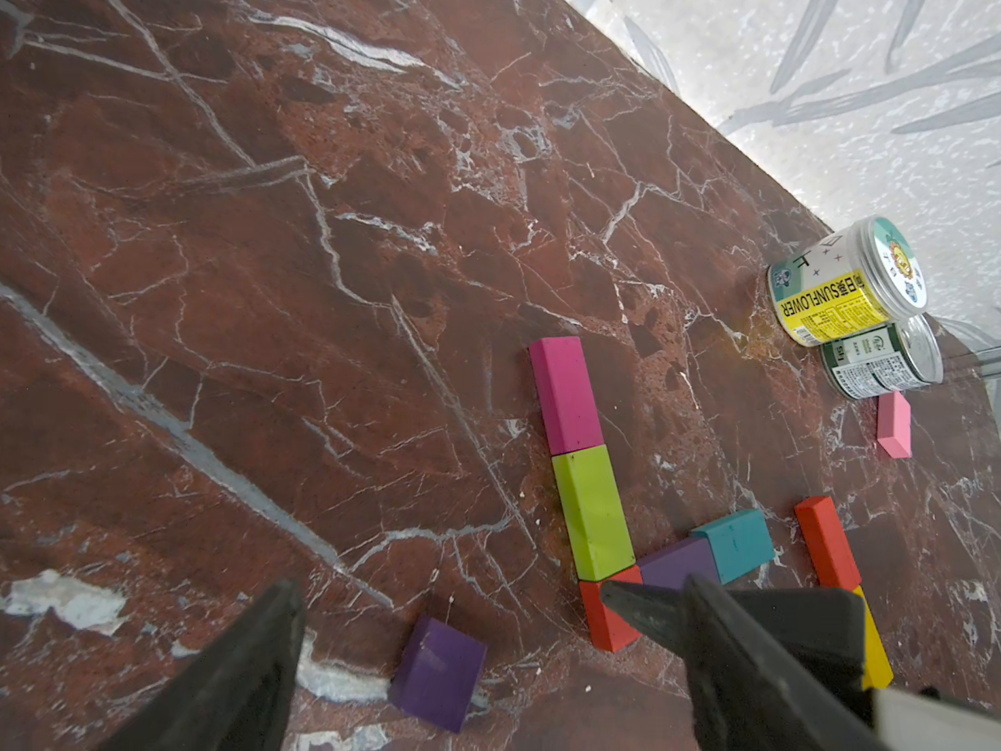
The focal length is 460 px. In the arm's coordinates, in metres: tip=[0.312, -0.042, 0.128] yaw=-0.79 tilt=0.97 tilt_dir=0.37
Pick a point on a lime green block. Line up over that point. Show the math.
Lime green block: pixel (586, 480)
Where the gripper would land: (347, 573)
Gap right in the image ≈ 0.116 m
Gap up in the image ≈ 0.039 m
Image right, in the arm's axes = (cos(yaw), sin(yaw)) = (cos(-0.79), sin(-0.79)) = (0.704, -0.710)
Image up, in the arm's axes = (-sin(yaw), cos(yaw)) = (0.710, 0.704)
Move = gap right × image right + gap up × image up = 0.116 × (0.704, -0.710) + 0.039 × (0.710, 0.704) = (0.109, -0.055) m
Goal = tip + move = (0.312, -0.042) + (0.109, -0.055) = (0.421, -0.097) m
Length of the move = √(0.109² + (-0.055)²) = 0.122 m
Lined up already (within 0.02 m)? 0.122 ≥ 0.02, so no
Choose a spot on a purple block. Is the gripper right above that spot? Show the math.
Purple block: pixel (436, 678)
Where the gripper would land: (347, 573)
Gap right in the image ≈ 0.034 m
Gap up in the image ≈ -0.035 m
Image right, in the arm's axes = (cos(yaw), sin(yaw)) = (cos(-0.79), sin(-0.79)) = (0.704, -0.710)
Image up, in the arm's axes = (-sin(yaw), cos(yaw)) = (0.710, 0.704)
Move = gap right × image right + gap up × image up = 0.034 × (0.704, -0.710) + (-0.035) × (0.710, 0.704) = (-0.001, -0.049) m
Goal = tip + move = (0.312, -0.042) + (-0.001, -0.049) = (0.311, -0.091) m
Length of the move = √((-0.001)² + (-0.049)²) = 0.049 m
Lined up (within 0.02 m)? 0.049 ≥ 0.02, so no
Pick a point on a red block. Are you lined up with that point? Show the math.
Red block: pixel (817, 514)
Where the gripper would land: (347, 573)
Gap right in the image ≈ 0.332 m
Gap up in the image ≈ 0.027 m
Image right, in the arm's axes = (cos(yaw), sin(yaw)) = (cos(-0.79), sin(-0.79)) = (0.704, -0.710)
Image up, in the arm's axes = (-sin(yaw), cos(yaw)) = (0.710, 0.704)
Move = gap right × image right + gap up × image up = 0.332 × (0.704, -0.710) + 0.027 × (0.710, 0.704) = (0.253, -0.217) m
Goal = tip + move = (0.312, -0.042) + (0.253, -0.217) = (0.565, -0.259) m
Length of the move = √(0.253² + (-0.217)²) = 0.333 m
Lined up (within 0.02 m)? 0.333 ≥ 0.02, so no
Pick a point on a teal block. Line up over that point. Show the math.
Teal block: pixel (735, 534)
Where the gripper would land: (347, 573)
Gap right in the image ≈ 0.234 m
Gap up in the image ≈ 0.015 m
Image right, in the arm's axes = (cos(yaw), sin(yaw)) = (cos(-0.79), sin(-0.79)) = (0.704, -0.710)
Image up, in the arm's axes = (-sin(yaw), cos(yaw)) = (0.710, 0.704)
Move = gap right × image right + gap up × image up = 0.234 × (0.704, -0.710) + 0.015 × (0.710, 0.704) = (0.175, -0.156) m
Goal = tip + move = (0.312, -0.042) + (0.175, -0.156) = (0.487, -0.198) m
Length of the move = √(0.175² + (-0.156)²) = 0.234 m
Lined up already (within 0.02 m)? 0.234 ≥ 0.02, so no
